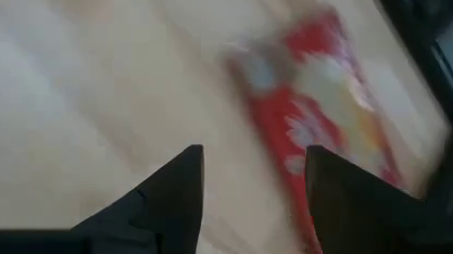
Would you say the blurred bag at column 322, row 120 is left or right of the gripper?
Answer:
Right
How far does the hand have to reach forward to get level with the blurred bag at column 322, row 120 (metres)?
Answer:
0.137 metres
